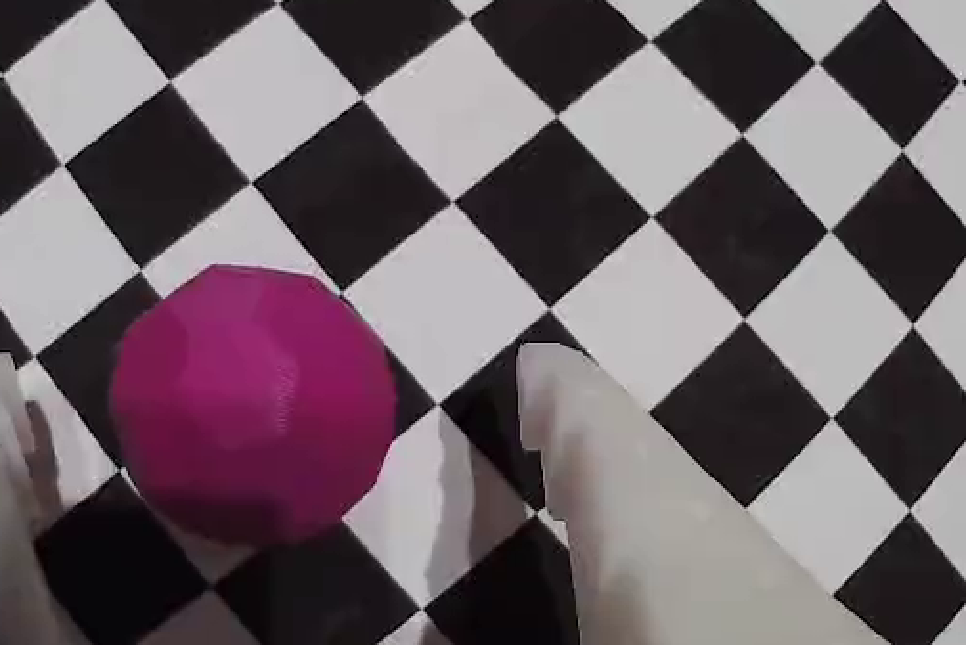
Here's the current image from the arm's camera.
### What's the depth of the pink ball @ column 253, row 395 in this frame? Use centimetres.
10.6 cm.

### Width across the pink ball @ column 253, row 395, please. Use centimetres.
3.3 cm.

